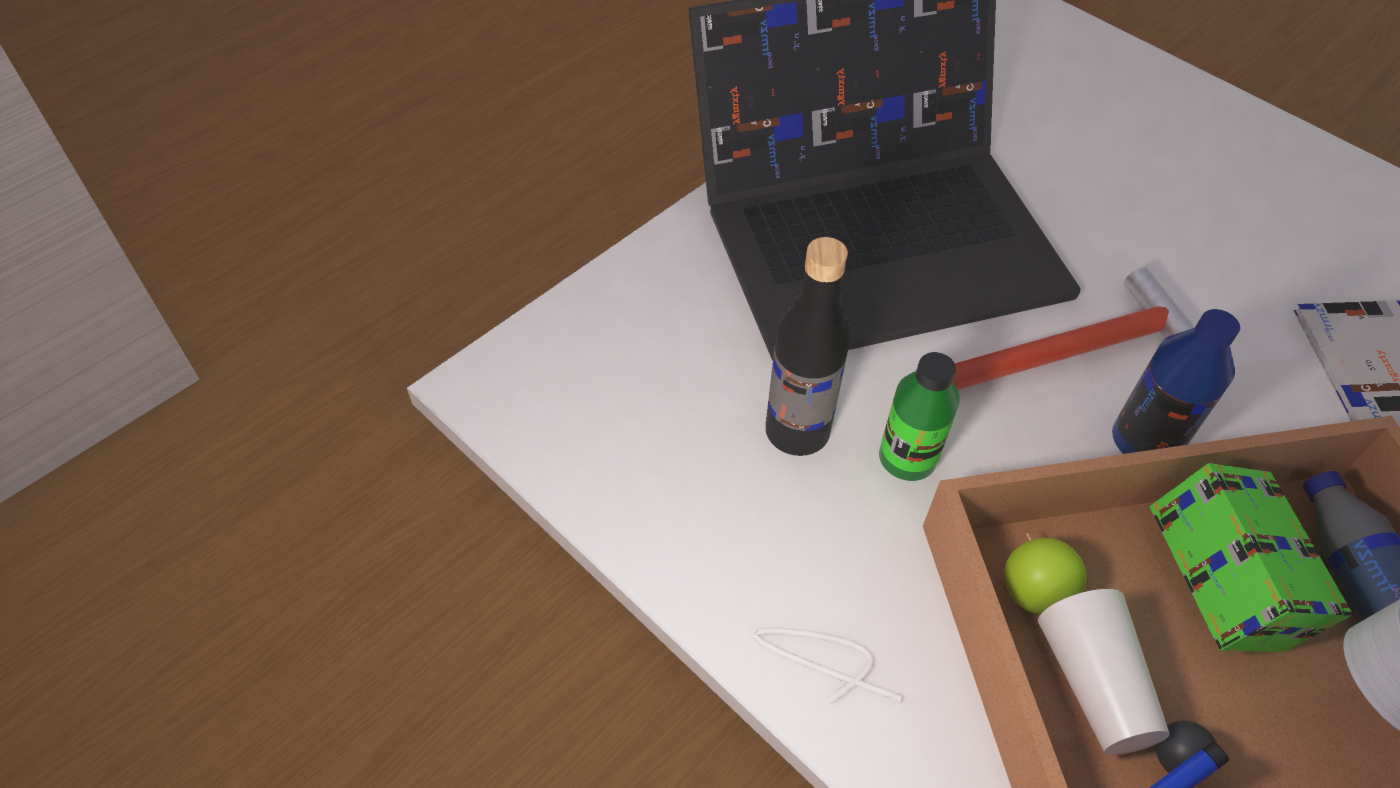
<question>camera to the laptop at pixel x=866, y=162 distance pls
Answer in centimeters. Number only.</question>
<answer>115.2</answer>
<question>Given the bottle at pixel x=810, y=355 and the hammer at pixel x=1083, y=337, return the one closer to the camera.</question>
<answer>bottle</answer>
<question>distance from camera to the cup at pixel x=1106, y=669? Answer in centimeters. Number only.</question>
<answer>77.5</answer>
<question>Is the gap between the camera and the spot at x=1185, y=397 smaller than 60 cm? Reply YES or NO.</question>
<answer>NO.</answer>
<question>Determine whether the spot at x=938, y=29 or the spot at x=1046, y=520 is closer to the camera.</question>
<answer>spot at x=1046, y=520</answer>
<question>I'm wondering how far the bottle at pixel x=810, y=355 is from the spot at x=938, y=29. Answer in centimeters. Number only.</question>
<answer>46.4</answer>
